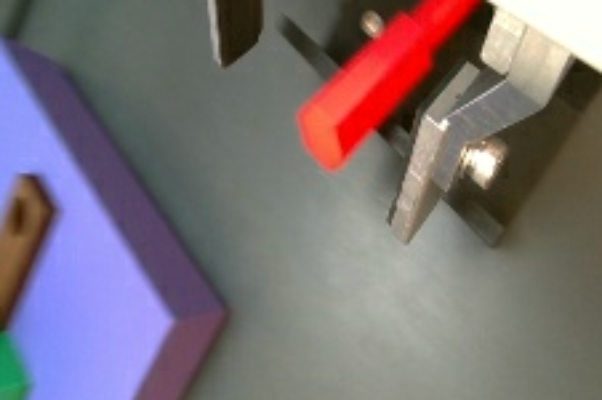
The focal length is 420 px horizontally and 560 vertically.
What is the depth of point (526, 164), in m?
0.187
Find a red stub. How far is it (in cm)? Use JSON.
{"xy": [392, 65], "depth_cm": 15.9}
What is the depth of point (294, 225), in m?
0.243
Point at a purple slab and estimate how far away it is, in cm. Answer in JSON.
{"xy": [115, 318], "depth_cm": 22.7}
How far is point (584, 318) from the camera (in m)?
0.179
